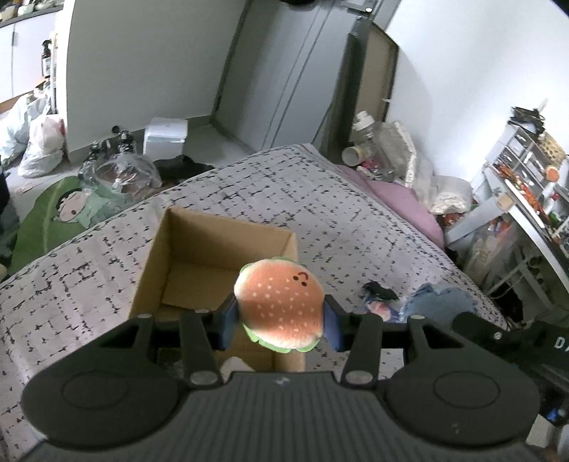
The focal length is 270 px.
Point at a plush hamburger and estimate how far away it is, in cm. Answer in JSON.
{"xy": [279, 295], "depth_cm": 12.4}
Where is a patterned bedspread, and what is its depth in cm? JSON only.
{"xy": [74, 294], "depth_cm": 24.0}
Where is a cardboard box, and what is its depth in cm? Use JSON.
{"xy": [198, 254], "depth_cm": 31.8}
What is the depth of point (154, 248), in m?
0.239
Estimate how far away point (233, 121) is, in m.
1.401
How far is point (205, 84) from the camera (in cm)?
124.7
